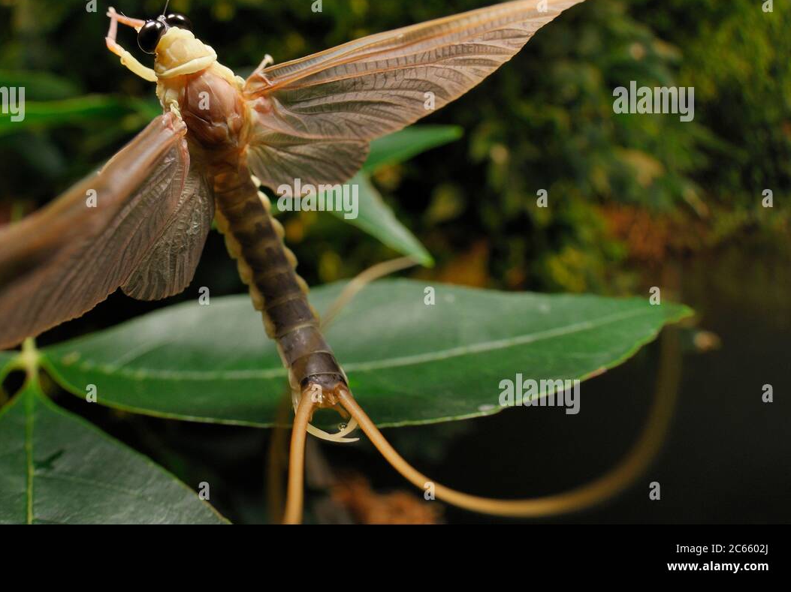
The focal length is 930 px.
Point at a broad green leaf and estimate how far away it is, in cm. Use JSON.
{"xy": [369, 348], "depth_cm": 10.2}
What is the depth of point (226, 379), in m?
0.103
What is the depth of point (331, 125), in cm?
9.3
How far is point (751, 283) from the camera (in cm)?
14.3
